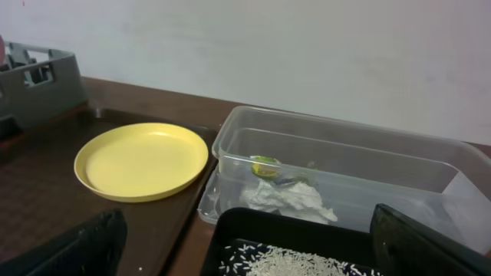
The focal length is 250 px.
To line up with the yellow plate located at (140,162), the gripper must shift left.
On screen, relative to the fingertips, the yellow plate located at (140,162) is higher.
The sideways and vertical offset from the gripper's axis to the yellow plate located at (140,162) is 158 mm to the left and 121 mm down.
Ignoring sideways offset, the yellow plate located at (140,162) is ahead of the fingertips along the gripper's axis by 255 mm.
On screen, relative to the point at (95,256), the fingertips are higher.
